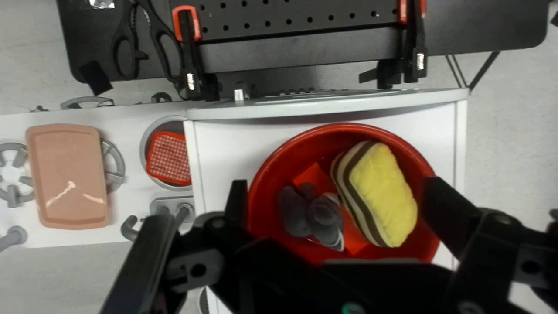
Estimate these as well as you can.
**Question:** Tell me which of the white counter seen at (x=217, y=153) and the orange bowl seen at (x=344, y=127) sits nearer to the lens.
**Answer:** The orange bowl.

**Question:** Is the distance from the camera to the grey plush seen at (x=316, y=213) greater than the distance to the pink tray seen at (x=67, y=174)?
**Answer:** No.

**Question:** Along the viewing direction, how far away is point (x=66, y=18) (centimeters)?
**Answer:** 39.3 centimeters.

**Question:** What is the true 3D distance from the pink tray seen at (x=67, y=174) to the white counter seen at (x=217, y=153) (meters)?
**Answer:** 0.537 meters.

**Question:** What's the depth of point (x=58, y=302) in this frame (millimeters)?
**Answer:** 1323 millimeters.

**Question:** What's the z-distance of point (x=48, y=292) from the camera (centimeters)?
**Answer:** 131.2 centimeters.

